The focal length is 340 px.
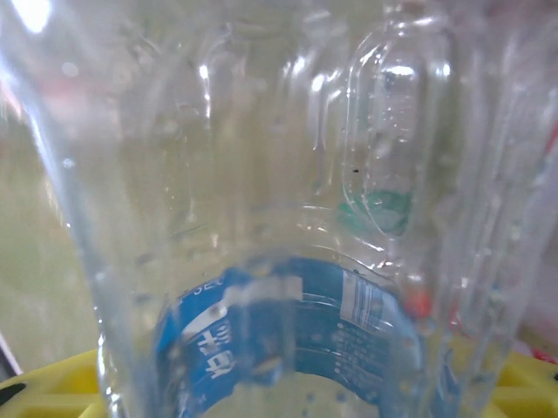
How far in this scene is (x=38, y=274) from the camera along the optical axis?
0.201 metres

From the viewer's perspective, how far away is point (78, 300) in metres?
0.201

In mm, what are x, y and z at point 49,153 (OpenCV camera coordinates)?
(-138, -33, 199)

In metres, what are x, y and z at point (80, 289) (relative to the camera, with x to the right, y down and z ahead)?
(-0.120, 0.048, 0.202)

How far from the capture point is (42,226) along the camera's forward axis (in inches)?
7.94

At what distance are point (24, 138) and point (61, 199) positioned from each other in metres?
0.043

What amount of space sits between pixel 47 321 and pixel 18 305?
1.9 cm

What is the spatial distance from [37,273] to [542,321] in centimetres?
31.8

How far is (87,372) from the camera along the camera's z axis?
2.78 inches

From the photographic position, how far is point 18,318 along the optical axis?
0.652ft

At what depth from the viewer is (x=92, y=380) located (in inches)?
2.82

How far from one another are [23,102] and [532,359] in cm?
25.7

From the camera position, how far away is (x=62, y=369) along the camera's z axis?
0.227 feet

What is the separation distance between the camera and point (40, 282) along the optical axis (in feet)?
0.657

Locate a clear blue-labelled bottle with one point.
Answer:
(279, 219)
